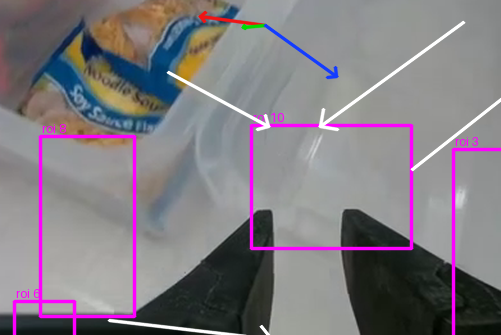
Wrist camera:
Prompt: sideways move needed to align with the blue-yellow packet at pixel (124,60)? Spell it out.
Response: Left by four inches.

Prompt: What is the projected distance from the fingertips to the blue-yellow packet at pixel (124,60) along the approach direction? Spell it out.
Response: Eight inches.

